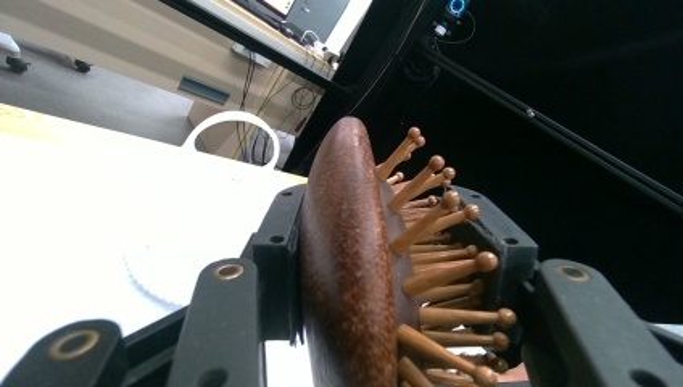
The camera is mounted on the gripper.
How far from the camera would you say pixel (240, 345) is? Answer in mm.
54 millimetres
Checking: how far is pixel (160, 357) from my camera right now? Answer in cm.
6.4 centimetres
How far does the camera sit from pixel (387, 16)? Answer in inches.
53.2 inches
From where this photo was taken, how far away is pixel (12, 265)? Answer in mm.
229 millimetres
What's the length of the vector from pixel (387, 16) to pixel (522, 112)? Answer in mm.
625 millimetres
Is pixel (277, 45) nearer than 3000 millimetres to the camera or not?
yes
